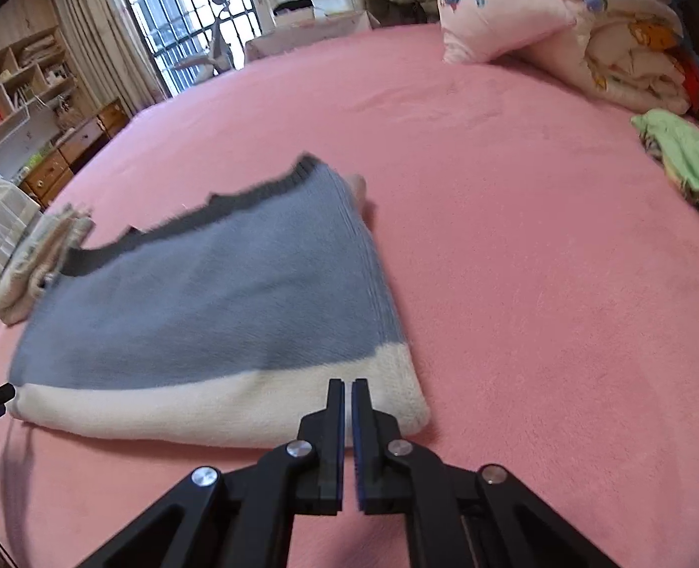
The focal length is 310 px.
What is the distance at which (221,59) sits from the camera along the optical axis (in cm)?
136.5

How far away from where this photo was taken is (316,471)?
2.72 inches

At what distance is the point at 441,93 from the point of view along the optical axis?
41.5cm

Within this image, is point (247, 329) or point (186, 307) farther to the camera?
point (186, 307)

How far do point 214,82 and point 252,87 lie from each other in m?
0.51

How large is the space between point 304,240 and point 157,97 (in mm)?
2538

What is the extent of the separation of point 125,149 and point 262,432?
3.106 feet

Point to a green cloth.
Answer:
[694,183]

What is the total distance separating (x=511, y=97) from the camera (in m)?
0.39

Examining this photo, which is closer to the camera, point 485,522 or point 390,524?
point 485,522

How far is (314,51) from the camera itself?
0.90m

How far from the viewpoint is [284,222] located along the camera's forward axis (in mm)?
222

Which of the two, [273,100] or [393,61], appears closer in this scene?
[273,100]

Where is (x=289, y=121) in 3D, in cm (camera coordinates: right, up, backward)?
(-9.2, 25.5, -42.0)

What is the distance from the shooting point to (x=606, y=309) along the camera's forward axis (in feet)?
0.51

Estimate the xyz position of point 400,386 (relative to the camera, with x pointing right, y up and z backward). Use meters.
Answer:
(0.023, -0.044, -0.126)

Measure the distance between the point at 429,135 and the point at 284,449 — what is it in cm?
35.5

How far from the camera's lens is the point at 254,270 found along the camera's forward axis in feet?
0.63
